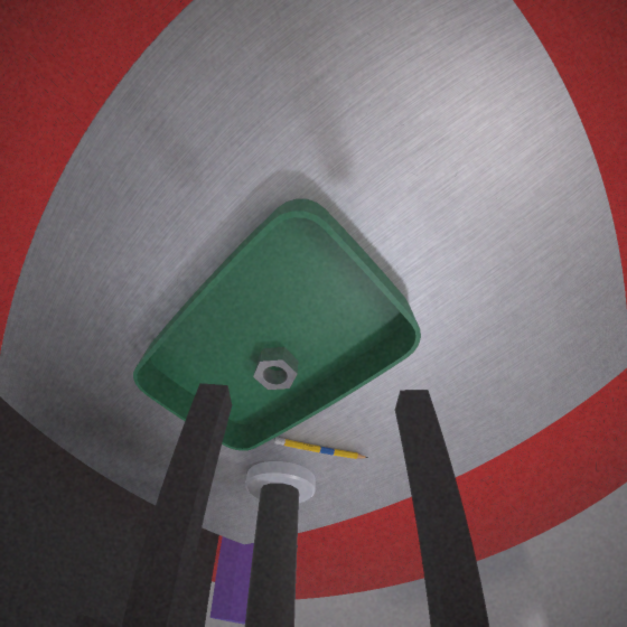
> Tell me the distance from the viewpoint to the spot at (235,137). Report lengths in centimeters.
Approximately 18.3 centimeters.
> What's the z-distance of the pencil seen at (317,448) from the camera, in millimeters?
The pencil seen at (317,448) sits about 341 millimeters away.
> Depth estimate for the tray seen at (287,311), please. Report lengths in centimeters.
Maybe 24.9 centimeters.
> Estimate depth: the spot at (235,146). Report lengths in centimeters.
Somewhere near 18.7 centimeters.
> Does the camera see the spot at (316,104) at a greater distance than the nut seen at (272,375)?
no
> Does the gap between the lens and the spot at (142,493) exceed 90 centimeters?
no
